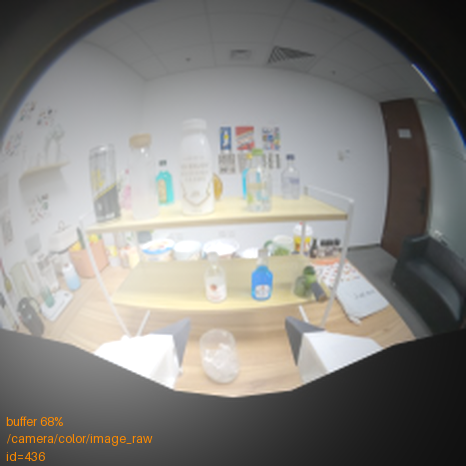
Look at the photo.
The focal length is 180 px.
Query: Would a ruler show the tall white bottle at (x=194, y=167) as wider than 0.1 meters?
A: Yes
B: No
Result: B: No
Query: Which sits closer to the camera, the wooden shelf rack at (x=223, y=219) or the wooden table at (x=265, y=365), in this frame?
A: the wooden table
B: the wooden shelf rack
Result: B: the wooden shelf rack
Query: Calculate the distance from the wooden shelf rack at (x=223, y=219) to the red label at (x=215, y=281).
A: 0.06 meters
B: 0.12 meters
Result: B: 0.12 meters
